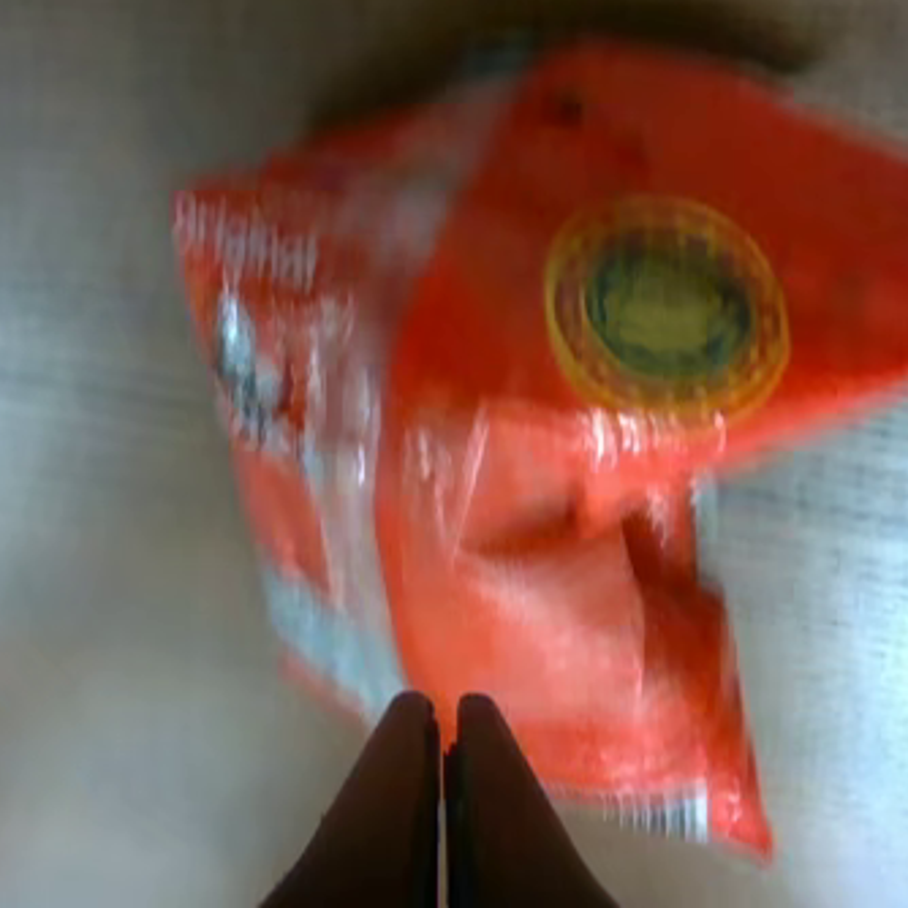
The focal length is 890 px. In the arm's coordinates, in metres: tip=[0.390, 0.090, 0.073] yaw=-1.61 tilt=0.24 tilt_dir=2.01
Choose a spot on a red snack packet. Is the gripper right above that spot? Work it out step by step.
Red snack packet: pixel (569, 284)
Spot straight below the gripper: (481, 576)
Gap right in the picture ~ 0.007 m
Gap up in the picture ~ 0.039 m
Picture right, in the arm's axes = (cos(yaw), sin(yaw)) = (cos(-1.61), sin(-1.61)) = (-0.039, -0.999)
Picture up, in the arm's axes = (-sin(yaw), cos(yaw)) = (0.999, -0.039)
Move = gap right * picture right + gap up * picture up = 0.007 * (-0.039, -0.999) + 0.039 * (0.999, -0.039) = (0.039, -0.009) m
New position = tip + move = (0.390, 0.090) + (0.039, -0.009) = (0.429, 0.081) m
Distance to move = sqrt(0.039**2 + (-0.009)**2) = 0.040 m
Lined up (within 0.02 m)? 0.040 >= 0.02, so no
